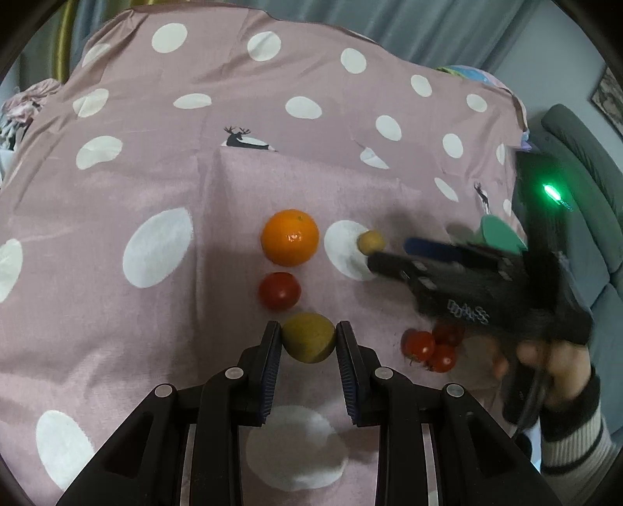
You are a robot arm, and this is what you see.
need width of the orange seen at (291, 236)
about 4.7 cm
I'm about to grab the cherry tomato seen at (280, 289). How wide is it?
about 3.1 cm
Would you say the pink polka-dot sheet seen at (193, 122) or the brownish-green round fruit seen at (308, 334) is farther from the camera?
the pink polka-dot sheet
